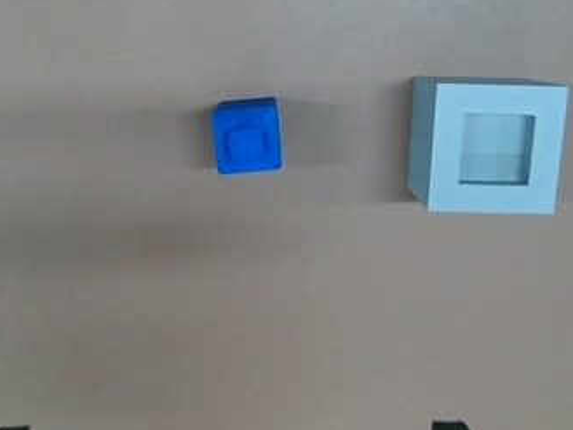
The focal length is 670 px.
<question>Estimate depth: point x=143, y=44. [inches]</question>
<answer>It's roughly 20.5in from the lens.</answer>
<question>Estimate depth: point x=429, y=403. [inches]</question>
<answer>It's roughly 23.9in from the lens.</answer>
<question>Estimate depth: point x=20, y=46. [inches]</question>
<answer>It's roughly 20.4in from the lens.</answer>
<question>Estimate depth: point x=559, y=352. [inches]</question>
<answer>It's roughly 23.4in from the lens.</answer>
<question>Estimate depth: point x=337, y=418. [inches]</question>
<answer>It's roughly 24.0in from the lens.</answer>
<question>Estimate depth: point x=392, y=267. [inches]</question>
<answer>It's roughly 22.5in from the lens.</answer>
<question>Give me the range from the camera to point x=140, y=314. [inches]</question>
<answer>It's roughly 22.9in from the lens.</answer>
